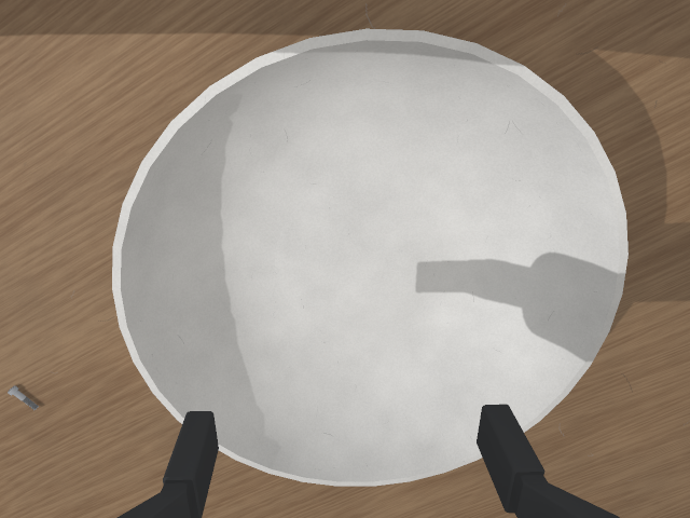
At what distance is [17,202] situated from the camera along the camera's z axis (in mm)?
193

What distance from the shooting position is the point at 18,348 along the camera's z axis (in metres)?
0.223

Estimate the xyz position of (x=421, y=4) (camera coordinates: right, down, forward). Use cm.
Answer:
(2.8, -9.5, 17.4)

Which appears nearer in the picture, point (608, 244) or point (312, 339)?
point (608, 244)

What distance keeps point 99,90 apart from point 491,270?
7.20 inches

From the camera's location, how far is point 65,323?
0.719 feet

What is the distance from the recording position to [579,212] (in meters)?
0.178

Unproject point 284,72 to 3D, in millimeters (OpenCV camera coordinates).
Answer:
(-20, -60, 146)

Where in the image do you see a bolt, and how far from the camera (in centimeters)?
[22,397], 23.2 centimeters

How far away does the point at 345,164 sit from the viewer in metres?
0.192

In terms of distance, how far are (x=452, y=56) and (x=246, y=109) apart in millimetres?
69

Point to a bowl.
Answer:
(369, 255)

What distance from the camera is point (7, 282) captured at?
20.8 cm

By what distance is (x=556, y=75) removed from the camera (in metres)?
0.189

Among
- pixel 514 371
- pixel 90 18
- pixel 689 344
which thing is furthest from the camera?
pixel 689 344

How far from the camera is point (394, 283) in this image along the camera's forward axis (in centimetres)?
21.9

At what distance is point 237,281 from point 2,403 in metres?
0.153

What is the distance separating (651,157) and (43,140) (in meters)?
0.259

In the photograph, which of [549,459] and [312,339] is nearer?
[312,339]
